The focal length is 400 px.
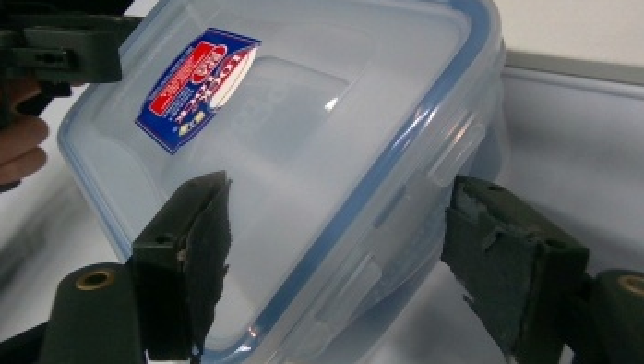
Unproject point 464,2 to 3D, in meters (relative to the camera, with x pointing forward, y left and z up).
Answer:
(0.108, -0.037, 0.047)

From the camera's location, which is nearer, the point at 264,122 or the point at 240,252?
the point at 240,252

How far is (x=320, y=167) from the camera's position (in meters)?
0.105

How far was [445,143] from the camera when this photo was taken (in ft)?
0.338

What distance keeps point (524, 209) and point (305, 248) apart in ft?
0.155

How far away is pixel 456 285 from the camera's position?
140 mm

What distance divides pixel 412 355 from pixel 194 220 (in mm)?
97

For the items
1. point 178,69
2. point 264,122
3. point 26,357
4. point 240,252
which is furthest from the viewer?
point 178,69

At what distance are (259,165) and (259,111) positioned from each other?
2.0 centimetres

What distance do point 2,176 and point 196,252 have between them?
0.229 metres

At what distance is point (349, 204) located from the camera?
0.096m

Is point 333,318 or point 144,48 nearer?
point 333,318

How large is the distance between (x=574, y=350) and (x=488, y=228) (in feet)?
0.081

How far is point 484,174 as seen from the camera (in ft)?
0.479

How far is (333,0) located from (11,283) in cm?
32.4

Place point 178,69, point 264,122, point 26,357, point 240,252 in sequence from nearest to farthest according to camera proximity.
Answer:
1. point 26,357
2. point 240,252
3. point 264,122
4. point 178,69

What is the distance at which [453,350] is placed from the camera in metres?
0.131

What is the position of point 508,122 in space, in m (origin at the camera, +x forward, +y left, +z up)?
(0.160, -0.072, 0.023)

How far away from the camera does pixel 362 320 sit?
14.6 centimetres

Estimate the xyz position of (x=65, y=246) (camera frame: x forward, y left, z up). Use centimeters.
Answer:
(27.9, 18.7, -4.7)

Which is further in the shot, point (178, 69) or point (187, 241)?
point (178, 69)

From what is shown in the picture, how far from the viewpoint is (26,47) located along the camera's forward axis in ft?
0.580

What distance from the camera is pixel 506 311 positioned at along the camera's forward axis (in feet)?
0.254
